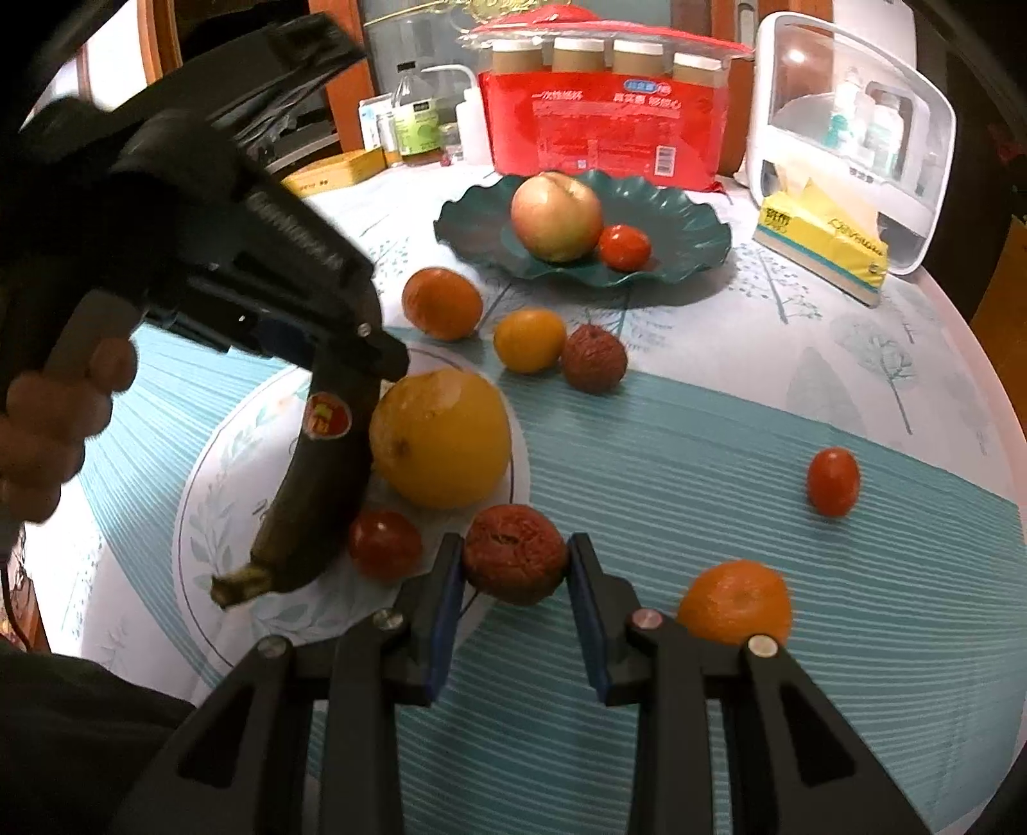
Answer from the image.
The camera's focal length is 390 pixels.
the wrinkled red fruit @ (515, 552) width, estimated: 30 millimetres
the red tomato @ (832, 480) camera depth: 125 millimetres
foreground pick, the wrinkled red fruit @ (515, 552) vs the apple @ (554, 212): the wrinkled red fruit
